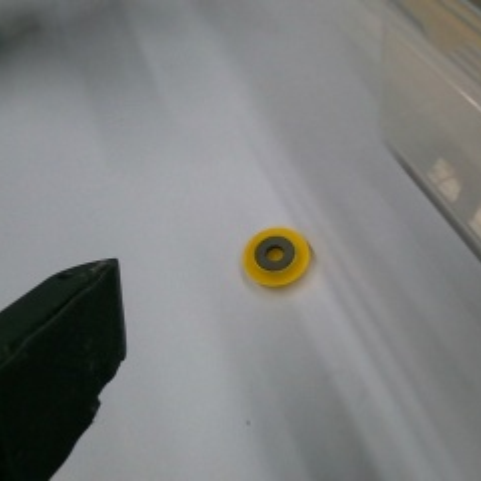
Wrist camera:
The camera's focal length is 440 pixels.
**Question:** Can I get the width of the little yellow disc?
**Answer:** I'd put it at 2.9 centimetres.

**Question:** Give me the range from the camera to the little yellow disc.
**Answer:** The little yellow disc sits about 19.4 centimetres away.

